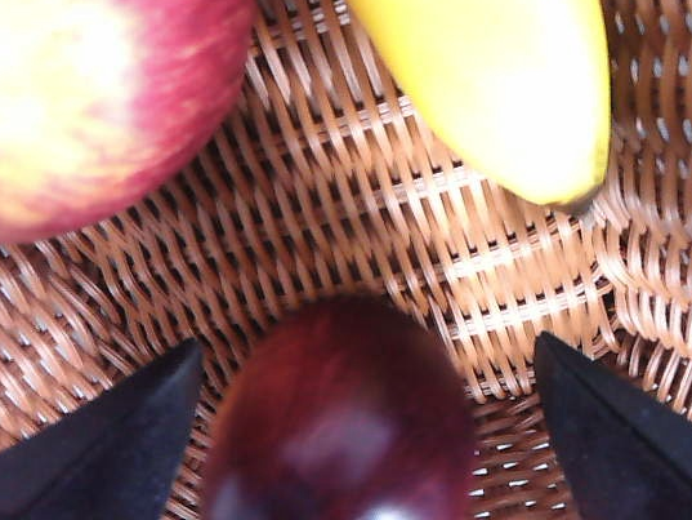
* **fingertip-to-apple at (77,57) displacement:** Left: 4.2 cm, up: 6.2 cm, back: 2.1 cm
